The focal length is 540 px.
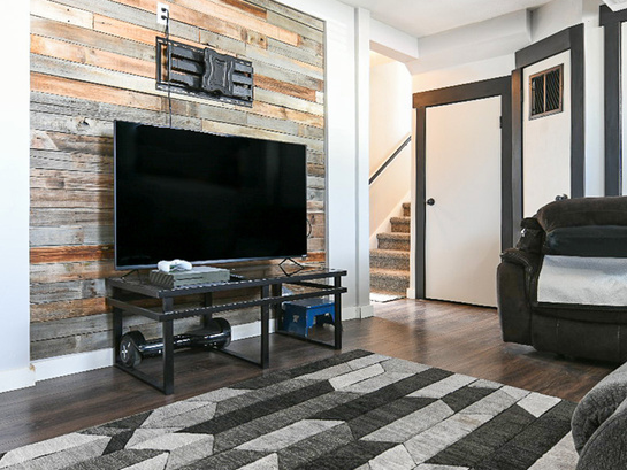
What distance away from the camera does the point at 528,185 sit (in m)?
5.08

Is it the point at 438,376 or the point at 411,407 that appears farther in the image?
the point at 438,376

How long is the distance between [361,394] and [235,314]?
144 cm

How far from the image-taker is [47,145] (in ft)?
8.67

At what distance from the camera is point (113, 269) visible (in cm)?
299

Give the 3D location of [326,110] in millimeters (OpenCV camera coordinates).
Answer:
(85, -1009, 4313)

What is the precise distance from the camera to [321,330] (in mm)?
4135

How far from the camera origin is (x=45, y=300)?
2.70 m

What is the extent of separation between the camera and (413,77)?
5.90 meters

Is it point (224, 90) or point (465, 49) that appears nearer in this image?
point (224, 90)

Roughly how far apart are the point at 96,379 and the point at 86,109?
144cm

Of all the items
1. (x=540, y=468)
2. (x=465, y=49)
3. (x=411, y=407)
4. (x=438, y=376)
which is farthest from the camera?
(x=465, y=49)

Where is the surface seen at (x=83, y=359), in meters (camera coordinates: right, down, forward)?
(-1.26, 0.67, 2.88)

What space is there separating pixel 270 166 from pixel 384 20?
2.36 metres

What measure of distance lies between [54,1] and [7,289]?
1.49 meters

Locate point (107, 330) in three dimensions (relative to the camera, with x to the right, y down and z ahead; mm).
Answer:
(-1172, 532, 2998)

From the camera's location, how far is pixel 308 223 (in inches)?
164

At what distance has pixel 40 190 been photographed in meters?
2.63

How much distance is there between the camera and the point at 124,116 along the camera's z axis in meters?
2.98

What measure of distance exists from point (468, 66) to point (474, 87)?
236 millimetres

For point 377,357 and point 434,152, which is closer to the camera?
point 377,357

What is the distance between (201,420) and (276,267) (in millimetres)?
1812

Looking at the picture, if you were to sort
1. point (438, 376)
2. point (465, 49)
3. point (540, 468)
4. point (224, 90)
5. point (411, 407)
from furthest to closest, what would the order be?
point (465, 49)
point (224, 90)
point (438, 376)
point (411, 407)
point (540, 468)
